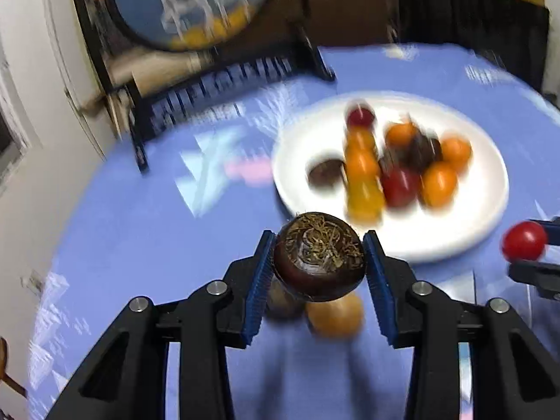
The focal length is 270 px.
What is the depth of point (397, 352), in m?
0.155
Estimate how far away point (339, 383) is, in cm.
14.3
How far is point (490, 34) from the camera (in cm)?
96.7
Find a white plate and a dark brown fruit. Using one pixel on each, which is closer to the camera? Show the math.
White plate: at (474, 230), depth ≈ 19.2 cm
Dark brown fruit: at (319, 256), depth ≈ 9.9 cm
Comparison: 9.9 < 19.2
Closer to the camera: dark brown fruit
